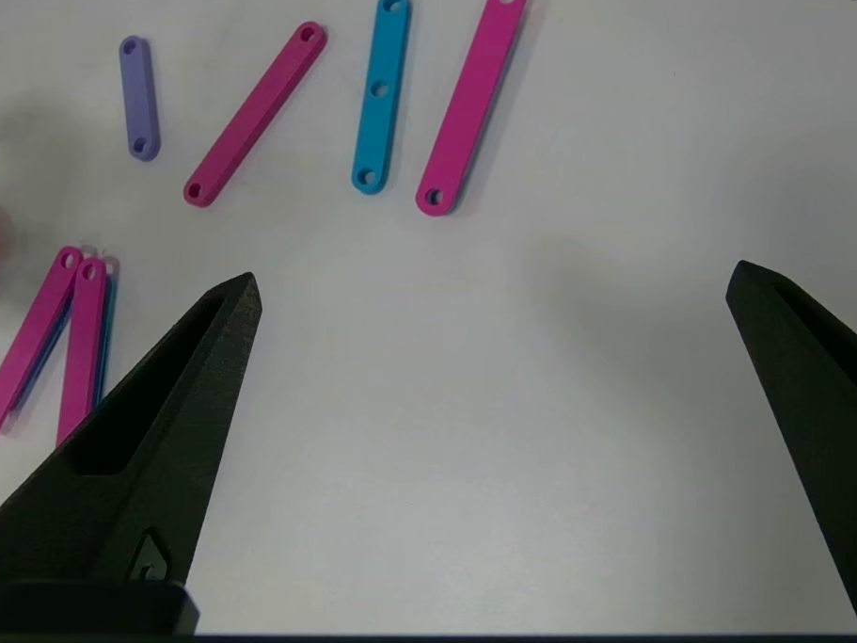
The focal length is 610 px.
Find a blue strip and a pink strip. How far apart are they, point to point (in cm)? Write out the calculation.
Blue strip: at (135, 48), depth ~ 39.3 cm
Pink strip: at (303, 48), depth ~ 35.3 cm
Gap across the image ~ 11.9 cm
Depth gap = 39.3 - 35.3 = 4.0 cm
Total distance = sqrt(gap across the image**2 + depth gap**2) = sqrt(11.9**2 + 4.0**2) = 12.6 cm
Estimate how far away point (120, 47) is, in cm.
40.6
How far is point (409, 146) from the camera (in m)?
0.332
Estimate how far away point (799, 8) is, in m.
0.287
